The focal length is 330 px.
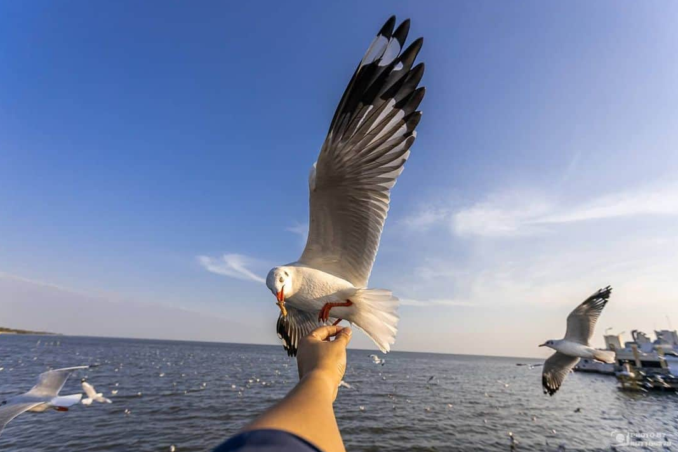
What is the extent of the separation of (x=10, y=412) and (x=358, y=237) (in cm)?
878

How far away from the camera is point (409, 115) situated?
129 inches

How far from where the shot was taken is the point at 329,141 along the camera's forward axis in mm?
3369

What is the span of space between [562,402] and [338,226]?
77.3ft

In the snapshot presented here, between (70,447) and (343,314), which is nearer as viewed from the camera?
(343,314)

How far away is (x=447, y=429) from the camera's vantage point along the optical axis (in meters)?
12.2

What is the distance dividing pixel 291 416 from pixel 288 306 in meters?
3.37

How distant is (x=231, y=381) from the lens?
70.7ft

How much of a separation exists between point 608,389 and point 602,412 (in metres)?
13.0

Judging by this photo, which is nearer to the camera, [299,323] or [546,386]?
[299,323]

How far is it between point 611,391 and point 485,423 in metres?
20.5

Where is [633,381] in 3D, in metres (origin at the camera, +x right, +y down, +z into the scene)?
(23.16, 12.17, 25.79)

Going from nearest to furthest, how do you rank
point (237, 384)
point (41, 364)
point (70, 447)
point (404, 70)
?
point (404, 70)
point (70, 447)
point (237, 384)
point (41, 364)

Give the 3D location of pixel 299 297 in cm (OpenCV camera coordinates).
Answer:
(-41, 76, 349)

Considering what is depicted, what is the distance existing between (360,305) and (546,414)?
1827 cm

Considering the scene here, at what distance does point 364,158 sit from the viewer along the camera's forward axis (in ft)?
11.5

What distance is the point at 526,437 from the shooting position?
1189cm

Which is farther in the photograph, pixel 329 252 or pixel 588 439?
pixel 588 439

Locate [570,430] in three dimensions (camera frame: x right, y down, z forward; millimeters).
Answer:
(9506, 8372, 13496)

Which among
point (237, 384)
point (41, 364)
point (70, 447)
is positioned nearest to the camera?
point (70, 447)

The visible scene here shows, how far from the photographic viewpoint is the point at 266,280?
3266mm

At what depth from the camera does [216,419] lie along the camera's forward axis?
11.8m

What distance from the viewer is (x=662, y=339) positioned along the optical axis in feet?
126
